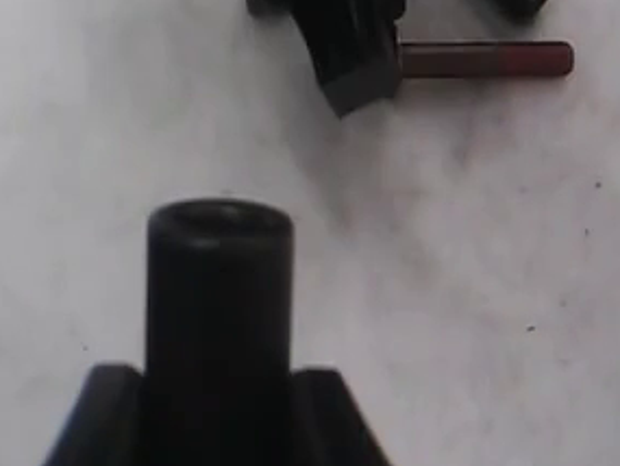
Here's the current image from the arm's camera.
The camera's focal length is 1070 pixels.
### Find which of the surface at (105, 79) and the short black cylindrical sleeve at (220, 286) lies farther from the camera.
the surface at (105, 79)

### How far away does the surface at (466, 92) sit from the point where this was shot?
35.7 cm

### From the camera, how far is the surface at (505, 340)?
33.2 cm

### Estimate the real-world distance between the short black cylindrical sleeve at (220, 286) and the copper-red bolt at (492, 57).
26.4 cm

